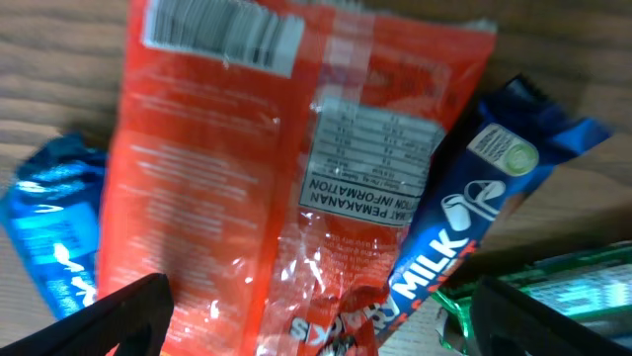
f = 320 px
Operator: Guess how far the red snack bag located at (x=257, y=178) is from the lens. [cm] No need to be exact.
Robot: 9 cm
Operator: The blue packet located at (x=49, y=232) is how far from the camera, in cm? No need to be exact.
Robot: 10 cm
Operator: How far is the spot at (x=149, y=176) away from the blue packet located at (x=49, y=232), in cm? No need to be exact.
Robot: 4 cm
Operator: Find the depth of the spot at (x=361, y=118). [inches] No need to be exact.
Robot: 3 in
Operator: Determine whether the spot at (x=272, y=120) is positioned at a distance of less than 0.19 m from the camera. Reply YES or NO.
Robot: YES
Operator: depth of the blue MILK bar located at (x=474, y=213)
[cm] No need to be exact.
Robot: 10 cm
